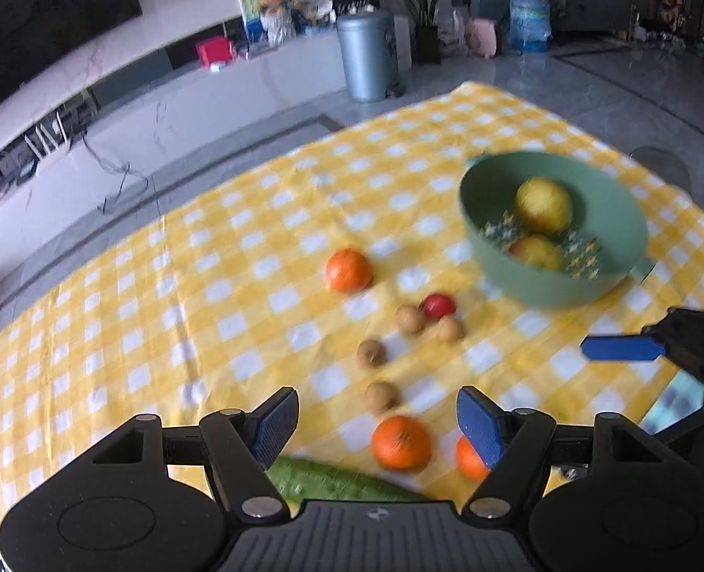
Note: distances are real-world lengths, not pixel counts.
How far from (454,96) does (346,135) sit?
23.7cm

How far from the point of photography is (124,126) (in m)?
1.31

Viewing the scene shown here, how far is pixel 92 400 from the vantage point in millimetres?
355

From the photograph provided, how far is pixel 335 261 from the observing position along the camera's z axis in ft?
1.24

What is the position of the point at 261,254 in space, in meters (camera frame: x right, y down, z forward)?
(-0.107, -0.038, 0.452)

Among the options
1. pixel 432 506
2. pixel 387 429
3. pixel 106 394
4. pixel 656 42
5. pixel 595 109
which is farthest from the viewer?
pixel 656 42

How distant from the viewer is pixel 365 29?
1.34m

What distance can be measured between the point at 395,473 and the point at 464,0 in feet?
8.58

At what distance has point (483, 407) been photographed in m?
0.11

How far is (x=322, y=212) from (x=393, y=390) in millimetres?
263

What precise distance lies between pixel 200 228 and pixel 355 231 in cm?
22.1

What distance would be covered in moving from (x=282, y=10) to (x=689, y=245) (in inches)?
70.75

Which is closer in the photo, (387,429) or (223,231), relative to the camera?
(387,429)

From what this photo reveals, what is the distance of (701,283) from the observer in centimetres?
32.3

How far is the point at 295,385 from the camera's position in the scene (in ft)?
1.10

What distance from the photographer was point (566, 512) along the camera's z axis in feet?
0.17

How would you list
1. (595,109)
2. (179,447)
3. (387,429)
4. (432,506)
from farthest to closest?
1. (595,109)
2. (387,429)
3. (179,447)
4. (432,506)

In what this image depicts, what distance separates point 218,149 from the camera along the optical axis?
60.11 inches

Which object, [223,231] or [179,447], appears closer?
[179,447]

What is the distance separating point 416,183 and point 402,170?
0.04 meters

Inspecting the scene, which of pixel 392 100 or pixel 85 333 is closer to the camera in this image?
pixel 85 333

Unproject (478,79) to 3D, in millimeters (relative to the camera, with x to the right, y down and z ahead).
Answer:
(616, -1047, 1680)

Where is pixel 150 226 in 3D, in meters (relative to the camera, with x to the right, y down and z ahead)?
(-0.311, -0.094, 0.538)
